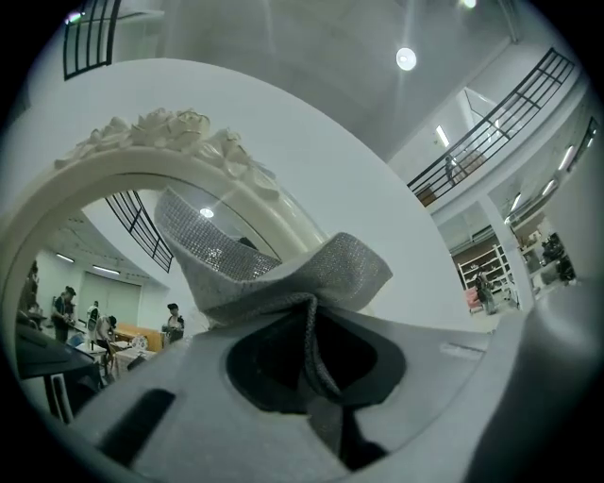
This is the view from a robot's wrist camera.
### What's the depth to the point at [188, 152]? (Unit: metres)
approximately 0.112 m

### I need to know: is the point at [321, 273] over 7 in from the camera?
no

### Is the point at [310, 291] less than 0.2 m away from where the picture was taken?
yes

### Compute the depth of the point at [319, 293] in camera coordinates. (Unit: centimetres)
approximately 10.3 cm

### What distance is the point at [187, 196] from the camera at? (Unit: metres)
approximately 0.137 m

